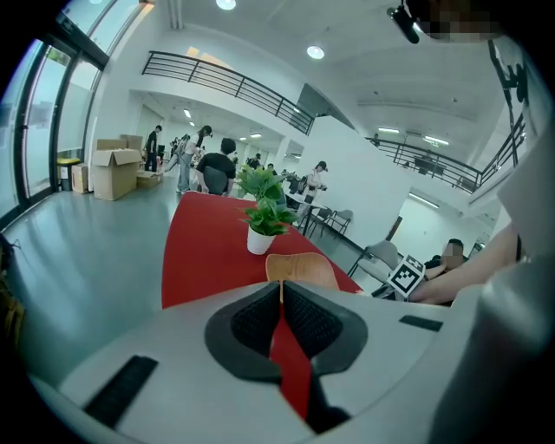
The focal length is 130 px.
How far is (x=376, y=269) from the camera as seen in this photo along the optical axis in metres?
1.393

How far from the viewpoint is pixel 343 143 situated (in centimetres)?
325.8

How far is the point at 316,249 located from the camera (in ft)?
2.265

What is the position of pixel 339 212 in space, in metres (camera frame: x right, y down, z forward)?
(1.639, -0.178, 3.363)

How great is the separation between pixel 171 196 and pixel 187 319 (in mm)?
2870

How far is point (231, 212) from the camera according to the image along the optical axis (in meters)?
0.736

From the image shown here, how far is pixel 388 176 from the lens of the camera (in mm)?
2537

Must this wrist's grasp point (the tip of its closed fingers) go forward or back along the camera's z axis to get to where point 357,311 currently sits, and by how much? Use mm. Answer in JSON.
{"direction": "back", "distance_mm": 53}

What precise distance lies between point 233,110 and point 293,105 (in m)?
2.081

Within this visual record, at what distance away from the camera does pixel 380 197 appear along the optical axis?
2.697 meters

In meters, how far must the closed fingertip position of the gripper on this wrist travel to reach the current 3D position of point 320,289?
0.032

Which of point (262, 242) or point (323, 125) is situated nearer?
point (262, 242)

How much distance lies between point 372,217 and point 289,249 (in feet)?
10.465

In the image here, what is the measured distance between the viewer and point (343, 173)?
10.882 feet

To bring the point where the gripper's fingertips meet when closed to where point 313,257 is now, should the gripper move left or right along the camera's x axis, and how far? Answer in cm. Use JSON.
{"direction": "right", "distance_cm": 11.5}

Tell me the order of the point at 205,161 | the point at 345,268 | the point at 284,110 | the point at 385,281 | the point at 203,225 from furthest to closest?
the point at 284,110 → the point at 345,268 → the point at 205,161 → the point at 385,281 → the point at 203,225

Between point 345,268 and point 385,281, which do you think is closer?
point 385,281

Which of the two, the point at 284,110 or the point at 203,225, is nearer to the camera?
the point at 203,225

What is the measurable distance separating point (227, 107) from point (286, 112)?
1976 mm

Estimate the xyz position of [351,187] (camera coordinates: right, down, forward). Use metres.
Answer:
(1.936, -0.846, 3.187)

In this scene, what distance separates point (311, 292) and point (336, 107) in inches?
256.65

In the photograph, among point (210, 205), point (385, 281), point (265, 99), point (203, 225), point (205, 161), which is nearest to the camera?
point (203, 225)

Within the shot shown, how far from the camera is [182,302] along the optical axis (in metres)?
0.224

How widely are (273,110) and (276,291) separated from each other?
5.038 metres

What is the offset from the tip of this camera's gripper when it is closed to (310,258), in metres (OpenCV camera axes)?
(0.103, 0.087, 0.340)

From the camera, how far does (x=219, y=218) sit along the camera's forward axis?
61.9 centimetres

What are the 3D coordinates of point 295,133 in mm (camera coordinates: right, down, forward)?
(581, -3070, 4151)
